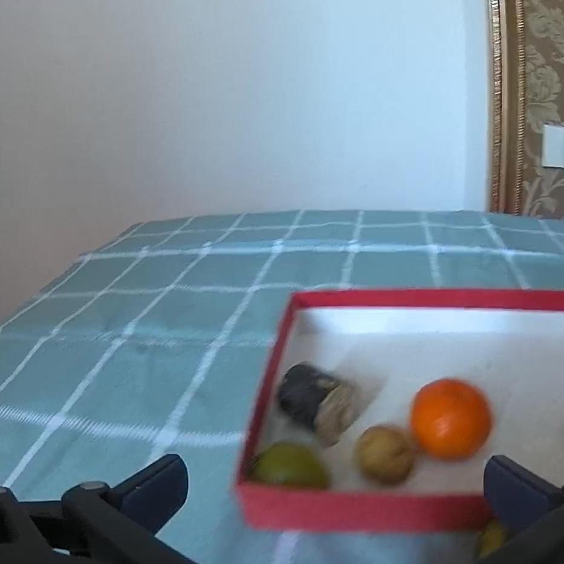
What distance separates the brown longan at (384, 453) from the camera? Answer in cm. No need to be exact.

Maybe 20 centimeters.

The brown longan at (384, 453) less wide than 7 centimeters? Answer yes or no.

yes

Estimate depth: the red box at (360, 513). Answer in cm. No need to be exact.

18 centimeters from the camera.

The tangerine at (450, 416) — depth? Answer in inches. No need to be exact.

That's 8 inches.

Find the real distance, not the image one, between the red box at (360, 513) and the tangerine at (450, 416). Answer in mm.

~63 millimeters

